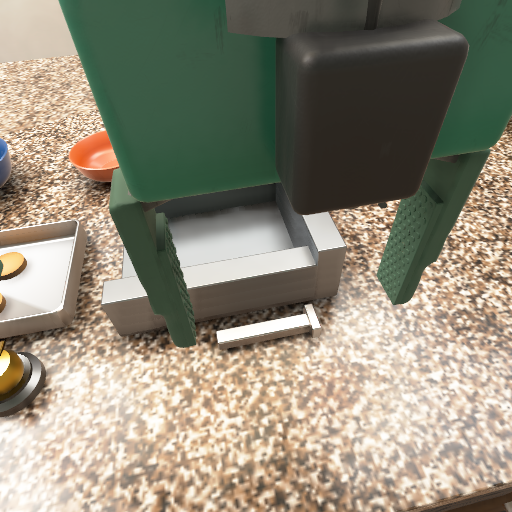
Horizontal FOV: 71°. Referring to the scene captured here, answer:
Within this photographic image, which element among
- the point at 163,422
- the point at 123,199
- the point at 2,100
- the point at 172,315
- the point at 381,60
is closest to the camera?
the point at 381,60

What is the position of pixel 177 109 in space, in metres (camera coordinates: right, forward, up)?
(-0.018, 0.081, 0.033)

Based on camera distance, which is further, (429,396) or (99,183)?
(99,183)

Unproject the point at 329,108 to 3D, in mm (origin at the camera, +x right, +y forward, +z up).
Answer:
(13, 66, 27)

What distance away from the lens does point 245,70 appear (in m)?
0.078

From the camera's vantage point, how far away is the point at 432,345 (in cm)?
36.0

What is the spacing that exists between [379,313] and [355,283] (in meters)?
0.045

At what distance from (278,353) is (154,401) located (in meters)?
0.125

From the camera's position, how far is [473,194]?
1.697 ft

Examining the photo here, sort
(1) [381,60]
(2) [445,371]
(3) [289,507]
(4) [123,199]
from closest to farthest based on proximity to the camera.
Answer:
(1) [381,60]
(4) [123,199]
(3) [289,507]
(2) [445,371]

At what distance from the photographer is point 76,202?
0.539m

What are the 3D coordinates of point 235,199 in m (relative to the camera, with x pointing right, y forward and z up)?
(-0.028, 0.493, 0.077)

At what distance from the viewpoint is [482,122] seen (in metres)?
0.101

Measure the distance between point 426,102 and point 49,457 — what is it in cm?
37.1

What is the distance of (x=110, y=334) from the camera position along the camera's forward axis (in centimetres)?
38.3

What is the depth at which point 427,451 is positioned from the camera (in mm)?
296

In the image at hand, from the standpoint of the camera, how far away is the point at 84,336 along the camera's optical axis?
1.254 feet

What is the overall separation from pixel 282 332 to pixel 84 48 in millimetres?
323

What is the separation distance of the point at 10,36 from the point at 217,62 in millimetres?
3097

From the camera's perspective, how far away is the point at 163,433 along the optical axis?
12.34 inches

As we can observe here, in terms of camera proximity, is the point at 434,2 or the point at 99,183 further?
the point at 99,183

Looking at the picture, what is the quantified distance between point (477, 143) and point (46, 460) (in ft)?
1.223

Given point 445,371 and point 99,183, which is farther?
point 99,183
